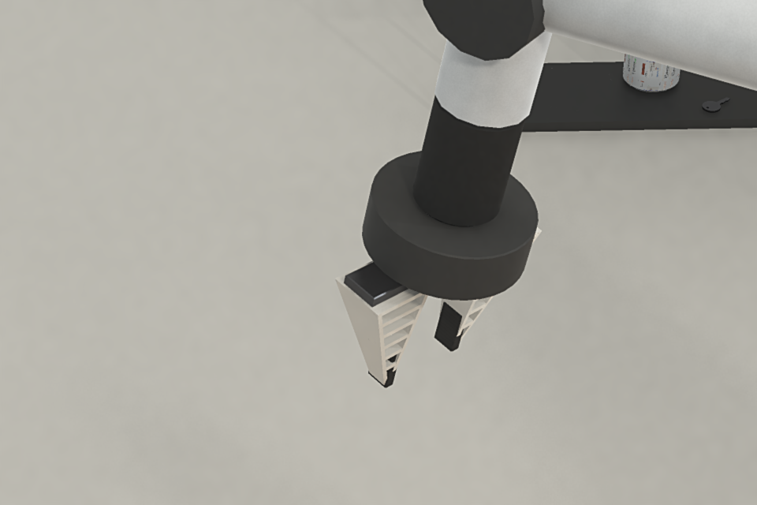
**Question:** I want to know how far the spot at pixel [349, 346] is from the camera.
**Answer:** ~2.28 metres.

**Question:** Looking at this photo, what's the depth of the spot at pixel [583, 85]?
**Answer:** ~2.74 metres.

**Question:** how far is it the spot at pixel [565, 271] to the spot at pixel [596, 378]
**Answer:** ~0.22 metres.

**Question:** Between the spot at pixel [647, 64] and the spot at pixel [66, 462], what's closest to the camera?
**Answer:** The spot at pixel [66, 462].

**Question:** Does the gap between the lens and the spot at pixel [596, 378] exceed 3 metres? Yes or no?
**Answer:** No.

